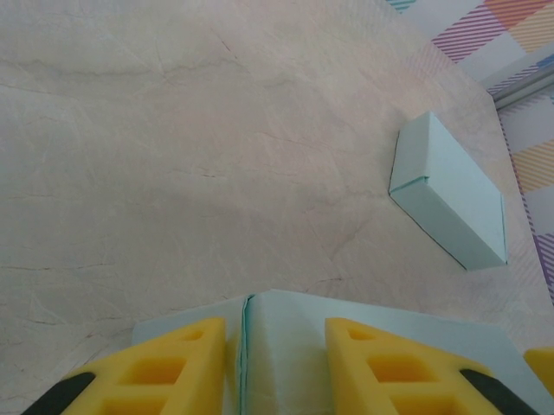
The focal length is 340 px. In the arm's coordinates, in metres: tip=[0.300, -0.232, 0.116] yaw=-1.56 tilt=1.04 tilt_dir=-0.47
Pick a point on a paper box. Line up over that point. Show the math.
Paper box: pixel (439, 186)
Going straight down, the gripper lands at: (274, 337)
Error right in the image ≈ 0.239 m
Error up in the image ≈ 0.141 m
Image right, in the arm's axes = (cos(yaw), sin(yaw)) = (cos(-1.56), sin(-1.56)) = (0.011, -1.000)
Image up, in the arm's axes = (-sin(yaw), cos(yaw)) = (1.000, 0.011)
Move = error right × image right + error up × image up = 0.239 × (0.011, -1.000) + 0.141 × (1.000, 0.011) = (0.144, -0.237) m
Goal = tip + move = (0.300, -0.232) + (0.144, -0.237) = (0.444, -0.469) m
Length of the move = √(0.144² + (-0.237)²) = 0.277 m
Lined up to begin with (within 0.02 m)? 0.277 ≥ 0.02, so no
